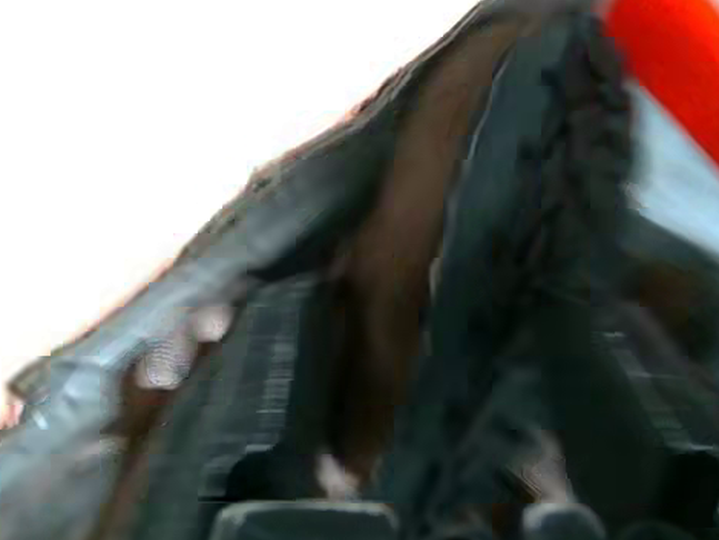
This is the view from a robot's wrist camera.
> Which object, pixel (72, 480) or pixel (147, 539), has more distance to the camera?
pixel (72, 480)
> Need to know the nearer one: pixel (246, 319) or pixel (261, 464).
pixel (261, 464)
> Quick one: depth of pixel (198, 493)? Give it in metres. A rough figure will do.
about 0.06 meters
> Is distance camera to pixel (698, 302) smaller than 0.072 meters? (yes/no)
no
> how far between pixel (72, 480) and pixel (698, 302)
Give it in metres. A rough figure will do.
about 0.15 meters
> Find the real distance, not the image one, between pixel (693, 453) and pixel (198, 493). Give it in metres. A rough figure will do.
about 0.05 meters
